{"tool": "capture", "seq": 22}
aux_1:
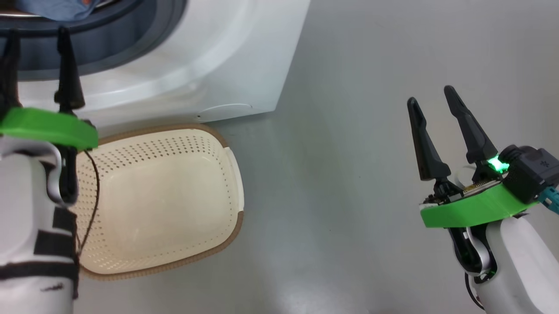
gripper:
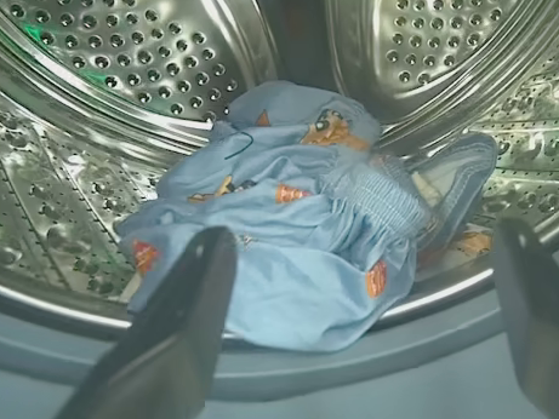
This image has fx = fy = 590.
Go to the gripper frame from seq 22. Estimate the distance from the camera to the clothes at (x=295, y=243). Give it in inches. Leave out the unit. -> 9.1
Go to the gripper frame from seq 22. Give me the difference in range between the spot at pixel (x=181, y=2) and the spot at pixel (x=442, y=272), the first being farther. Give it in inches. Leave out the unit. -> 8.1
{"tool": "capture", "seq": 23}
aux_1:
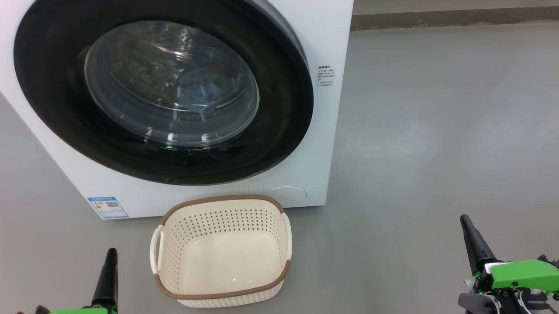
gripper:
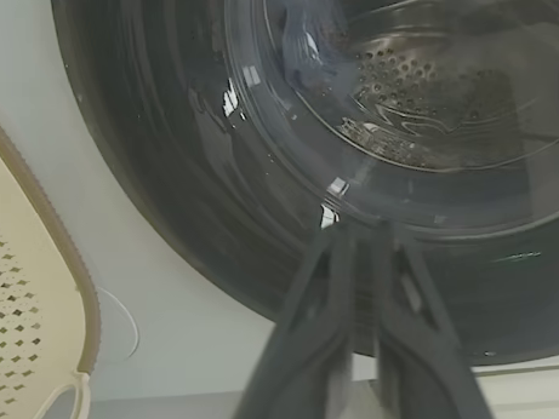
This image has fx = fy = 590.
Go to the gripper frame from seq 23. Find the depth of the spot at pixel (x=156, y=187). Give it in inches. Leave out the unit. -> 16.9
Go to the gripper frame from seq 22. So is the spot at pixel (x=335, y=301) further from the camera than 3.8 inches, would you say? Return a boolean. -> True
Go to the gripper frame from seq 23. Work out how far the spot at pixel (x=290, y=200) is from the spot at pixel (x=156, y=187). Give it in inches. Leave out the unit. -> 3.6
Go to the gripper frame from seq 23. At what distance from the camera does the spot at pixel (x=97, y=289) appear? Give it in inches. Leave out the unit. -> 22.2
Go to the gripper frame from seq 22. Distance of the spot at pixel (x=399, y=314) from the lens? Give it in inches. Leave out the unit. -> 8.6
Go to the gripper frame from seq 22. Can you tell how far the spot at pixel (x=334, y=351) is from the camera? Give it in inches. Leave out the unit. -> 8.5
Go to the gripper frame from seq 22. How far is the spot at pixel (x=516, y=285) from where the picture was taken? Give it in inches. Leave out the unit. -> 3.3
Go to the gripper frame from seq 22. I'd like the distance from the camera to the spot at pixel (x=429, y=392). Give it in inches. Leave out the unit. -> 7.3
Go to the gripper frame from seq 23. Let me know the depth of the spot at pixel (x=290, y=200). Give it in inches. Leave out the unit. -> 17.1
